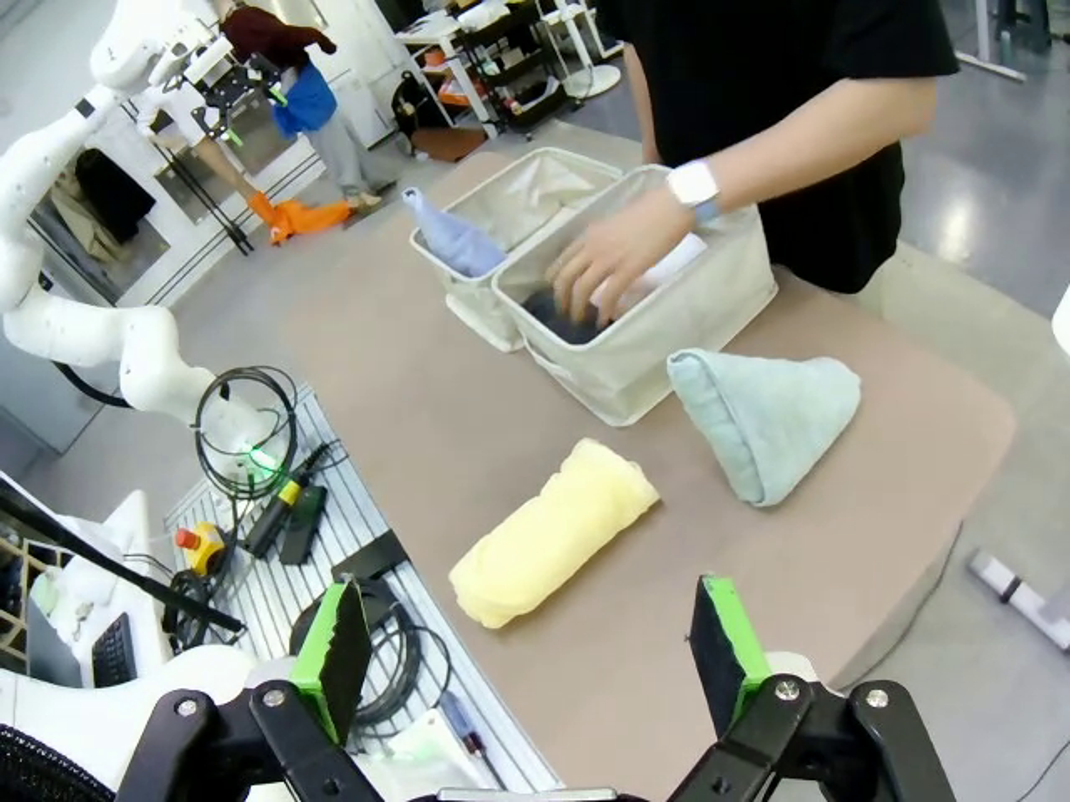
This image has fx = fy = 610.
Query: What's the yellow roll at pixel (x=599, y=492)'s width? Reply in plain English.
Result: Approximately 8.4 cm.
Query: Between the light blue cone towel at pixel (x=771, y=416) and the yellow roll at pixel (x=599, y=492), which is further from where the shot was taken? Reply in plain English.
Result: The yellow roll, I'd say.
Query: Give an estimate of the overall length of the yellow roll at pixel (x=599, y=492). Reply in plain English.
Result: I make the yellow roll at pixel (x=599, y=492) about 21.9 cm.
